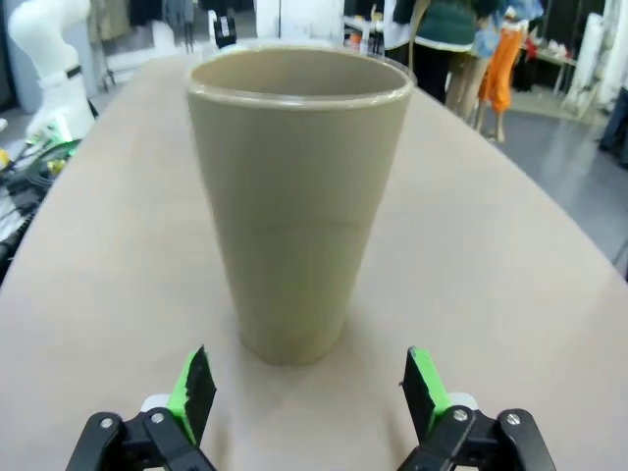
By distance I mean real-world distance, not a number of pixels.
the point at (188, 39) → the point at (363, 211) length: 409.6 centimetres
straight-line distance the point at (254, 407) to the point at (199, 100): 16.1 centimetres
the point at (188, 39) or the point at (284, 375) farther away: the point at (188, 39)
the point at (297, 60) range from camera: 14.9 centimetres
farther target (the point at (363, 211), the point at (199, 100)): the point at (363, 211)
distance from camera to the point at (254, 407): 18.6 centimetres
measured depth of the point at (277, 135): 9.9 centimetres
